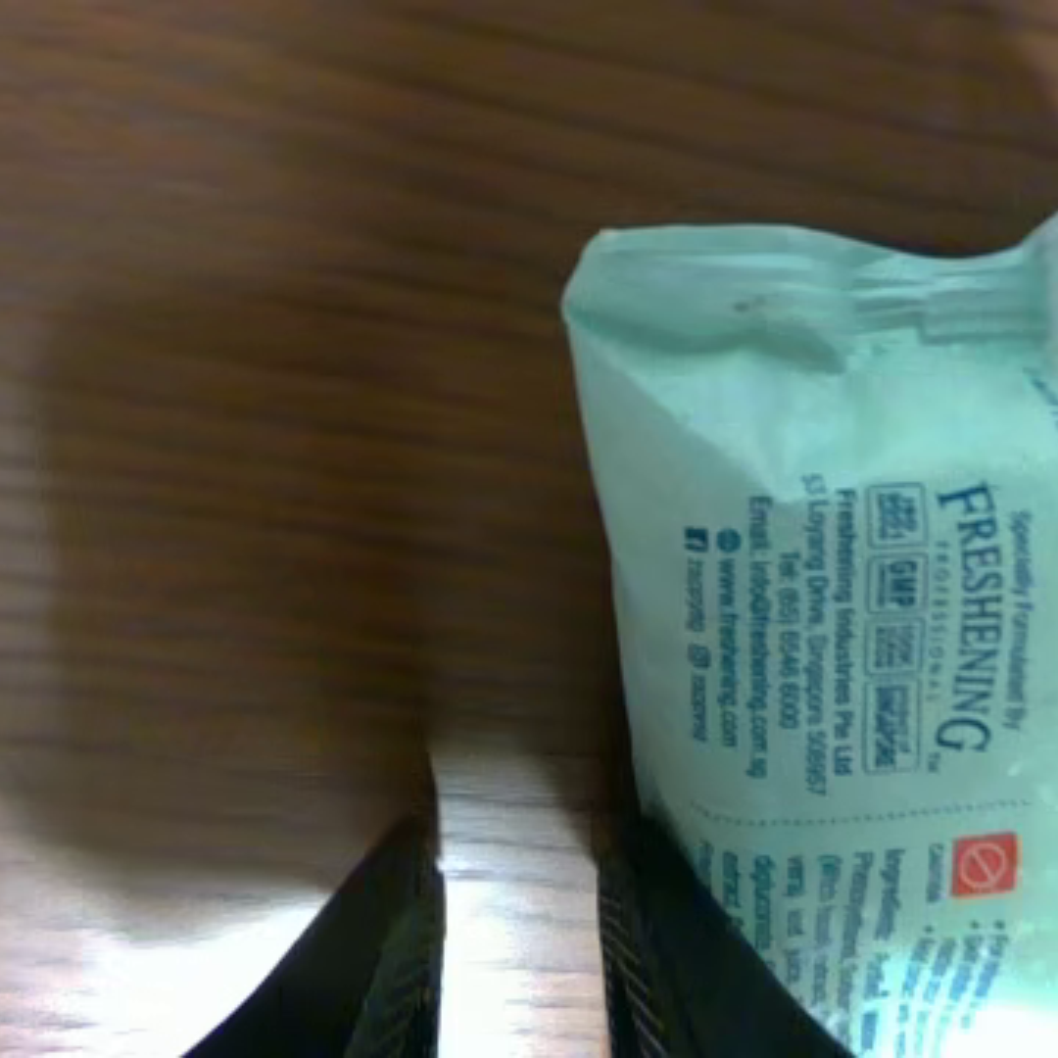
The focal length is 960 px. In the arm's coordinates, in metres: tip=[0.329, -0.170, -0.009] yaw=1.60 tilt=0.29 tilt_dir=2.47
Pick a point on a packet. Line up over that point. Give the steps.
Packet: pixel (953, 498)
Spot straight below the gripper: (500, 857)
Error right in the picture ≈ 0.036 m
Error up in the picture ≈ 0.039 m
Picture right, in the arm's axes = (cos(yaw), sin(yaw)) = (cos(1.60), sin(1.60)) = (-0.029, 1.000)
Picture up, in the arm's axes = (-sin(yaw), cos(yaw)) = (-1.000, -0.029)
Move = error right × picture right + error up × picture up = 0.036 × (-0.029, 1.000) + 0.039 × (-1.000, -0.029) = (-0.040, 0.035) m
Target = tip + move = (0.329, -0.170) + (-0.040, 0.035) = (0.289, -0.135) m
Distance to move = √((-0.040)² + 0.035²) = 0.053 m
Lined up already (within 0.02 m)? 0.053 ≥ 0.02, so no
